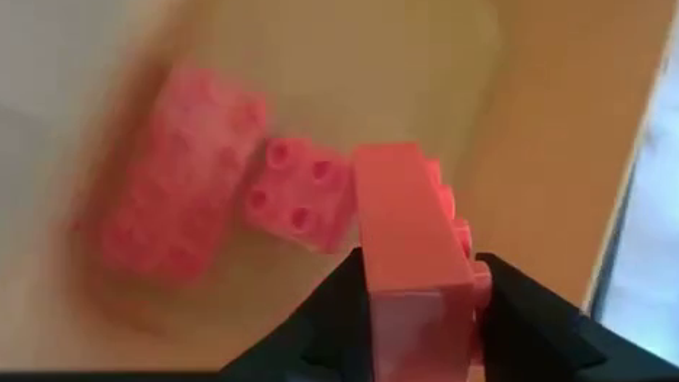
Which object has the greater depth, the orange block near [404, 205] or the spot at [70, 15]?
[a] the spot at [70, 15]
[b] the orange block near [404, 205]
[a]
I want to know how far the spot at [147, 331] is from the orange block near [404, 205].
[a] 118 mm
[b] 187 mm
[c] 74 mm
[a]
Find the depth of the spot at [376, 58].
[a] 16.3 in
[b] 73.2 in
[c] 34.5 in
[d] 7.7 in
[d]
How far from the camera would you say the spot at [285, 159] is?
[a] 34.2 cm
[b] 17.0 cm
[b]
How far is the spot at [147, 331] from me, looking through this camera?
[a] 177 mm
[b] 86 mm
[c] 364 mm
[a]
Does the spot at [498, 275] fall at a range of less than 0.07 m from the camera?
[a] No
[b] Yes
[a]
